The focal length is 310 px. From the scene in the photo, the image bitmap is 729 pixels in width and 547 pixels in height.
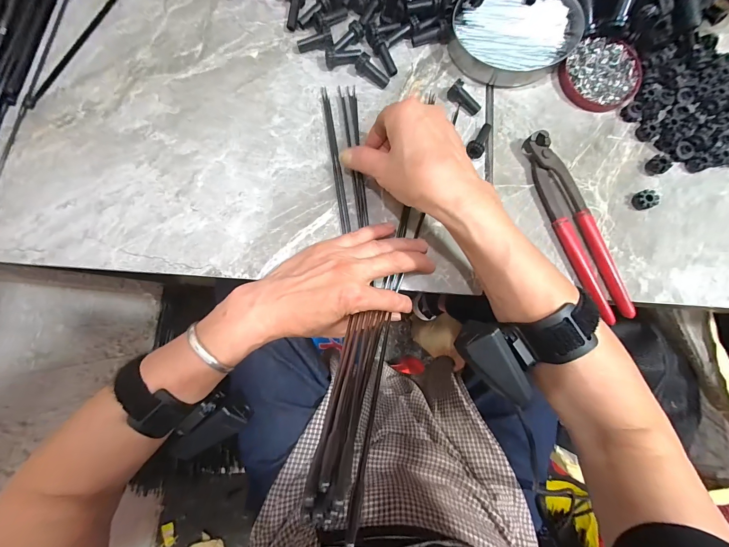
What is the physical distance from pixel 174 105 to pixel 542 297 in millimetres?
387

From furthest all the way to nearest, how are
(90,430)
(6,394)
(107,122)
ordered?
(6,394)
(107,122)
(90,430)

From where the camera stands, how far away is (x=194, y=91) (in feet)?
1.04

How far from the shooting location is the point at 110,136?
1.002 ft

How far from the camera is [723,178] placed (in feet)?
1.08

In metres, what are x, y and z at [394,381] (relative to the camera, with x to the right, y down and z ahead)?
(0.056, 0.203, 0.574)

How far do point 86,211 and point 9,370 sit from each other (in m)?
0.44

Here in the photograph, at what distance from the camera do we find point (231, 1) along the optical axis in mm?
332

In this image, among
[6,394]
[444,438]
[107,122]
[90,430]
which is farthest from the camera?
[6,394]

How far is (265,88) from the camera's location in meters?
0.32

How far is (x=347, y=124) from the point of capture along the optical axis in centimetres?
31.6

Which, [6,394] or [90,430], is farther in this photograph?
[6,394]

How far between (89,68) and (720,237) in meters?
0.68

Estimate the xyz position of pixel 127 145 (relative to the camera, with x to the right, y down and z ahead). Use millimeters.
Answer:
(-237, -128, 306)

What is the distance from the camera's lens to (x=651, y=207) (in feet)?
1.03

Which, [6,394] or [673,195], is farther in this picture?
[6,394]

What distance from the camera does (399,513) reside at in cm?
33.6

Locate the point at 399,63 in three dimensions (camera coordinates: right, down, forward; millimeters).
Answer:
(38, -227, 331)

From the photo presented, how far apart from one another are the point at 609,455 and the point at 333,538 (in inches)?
10.77

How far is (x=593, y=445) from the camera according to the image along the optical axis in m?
0.23

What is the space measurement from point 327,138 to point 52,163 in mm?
271

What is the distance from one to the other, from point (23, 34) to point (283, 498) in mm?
583

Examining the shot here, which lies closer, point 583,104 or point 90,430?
point 90,430
